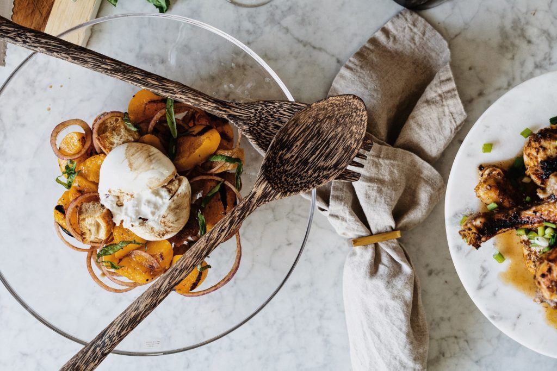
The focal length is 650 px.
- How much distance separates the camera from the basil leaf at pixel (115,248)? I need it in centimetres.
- That's 54.2 cm.
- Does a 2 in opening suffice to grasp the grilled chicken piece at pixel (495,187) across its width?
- Yep
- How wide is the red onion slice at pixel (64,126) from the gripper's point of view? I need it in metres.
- 0.038 m, roughly.
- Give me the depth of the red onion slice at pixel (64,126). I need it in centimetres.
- That's 56.8 cm.
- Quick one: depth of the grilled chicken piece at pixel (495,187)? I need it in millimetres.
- 552 mm, roughly.
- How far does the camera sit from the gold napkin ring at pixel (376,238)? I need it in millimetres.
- 595 mm from the camera.
